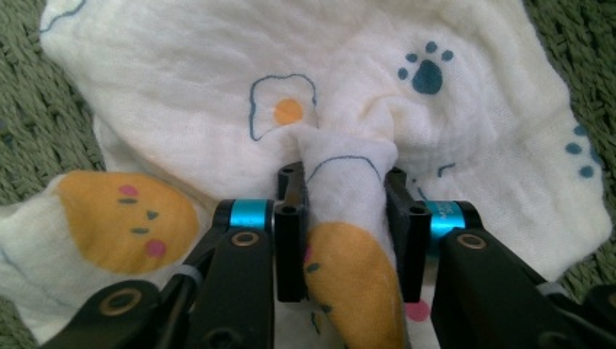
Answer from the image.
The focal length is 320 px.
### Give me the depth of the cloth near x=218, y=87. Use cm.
9.7

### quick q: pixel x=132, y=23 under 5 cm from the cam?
nope

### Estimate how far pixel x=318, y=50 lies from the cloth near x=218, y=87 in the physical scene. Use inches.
1.3

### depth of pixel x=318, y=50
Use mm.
97

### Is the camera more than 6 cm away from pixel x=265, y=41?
yep

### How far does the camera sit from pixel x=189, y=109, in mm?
96

